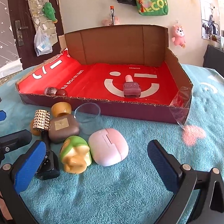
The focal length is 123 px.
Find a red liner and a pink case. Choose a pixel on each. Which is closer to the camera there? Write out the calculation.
Red liner: at (96, 78), depth ≈ 32.9 cm
Pink case: at (109, 149), depth ≈ 13.3 cm
Depths: 13.3 < 32.9
Closer to the camera: pink case
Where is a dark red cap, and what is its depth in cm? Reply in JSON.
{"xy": [55, 92], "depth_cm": 26.3}
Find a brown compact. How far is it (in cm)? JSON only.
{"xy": [64, 127], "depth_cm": 17.9}
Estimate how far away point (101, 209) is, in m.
0.09
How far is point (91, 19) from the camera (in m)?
1.22
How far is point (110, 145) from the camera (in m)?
0.14
